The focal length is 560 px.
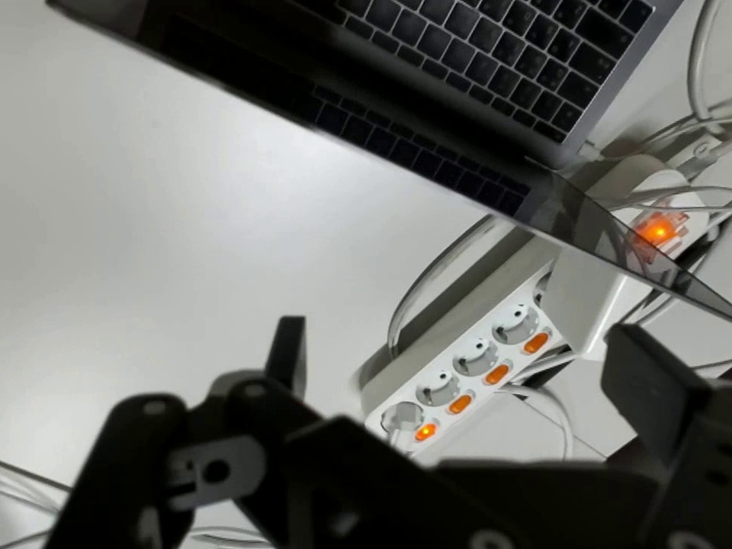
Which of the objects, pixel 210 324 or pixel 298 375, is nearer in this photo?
pixel 298 375

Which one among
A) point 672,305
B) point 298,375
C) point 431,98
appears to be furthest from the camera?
point 672,305

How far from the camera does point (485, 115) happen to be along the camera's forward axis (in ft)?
1.285

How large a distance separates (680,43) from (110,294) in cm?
45.4

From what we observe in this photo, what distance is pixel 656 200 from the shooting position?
402 mm

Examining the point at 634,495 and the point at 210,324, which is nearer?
the point at 634,495

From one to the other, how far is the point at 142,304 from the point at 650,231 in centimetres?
39.1

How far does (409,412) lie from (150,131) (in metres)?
0.296

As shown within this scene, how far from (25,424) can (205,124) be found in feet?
1.035

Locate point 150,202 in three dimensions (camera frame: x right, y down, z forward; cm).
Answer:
(-15.4, -5.1, 39.6)

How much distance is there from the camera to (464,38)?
0.363 meters

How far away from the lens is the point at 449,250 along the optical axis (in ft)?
1.493

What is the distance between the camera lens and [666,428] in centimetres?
13.1

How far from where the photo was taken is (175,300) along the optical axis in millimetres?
439

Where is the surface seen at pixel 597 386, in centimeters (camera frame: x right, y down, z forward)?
(23.4, 11.4, 57.2)

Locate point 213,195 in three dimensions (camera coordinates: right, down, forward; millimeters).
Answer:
(-110, -57, 401)

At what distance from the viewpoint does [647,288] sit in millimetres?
348

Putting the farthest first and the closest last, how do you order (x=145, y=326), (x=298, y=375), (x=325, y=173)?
(x=145, y=326) → (x=325, y=173) → (x=298, y=375)

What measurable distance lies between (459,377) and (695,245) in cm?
23.8

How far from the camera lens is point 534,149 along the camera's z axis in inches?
16.19

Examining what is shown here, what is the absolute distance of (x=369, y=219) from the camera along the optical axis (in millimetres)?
432

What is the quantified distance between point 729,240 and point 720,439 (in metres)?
0.479

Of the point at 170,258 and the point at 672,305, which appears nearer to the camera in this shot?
the point at 170,258
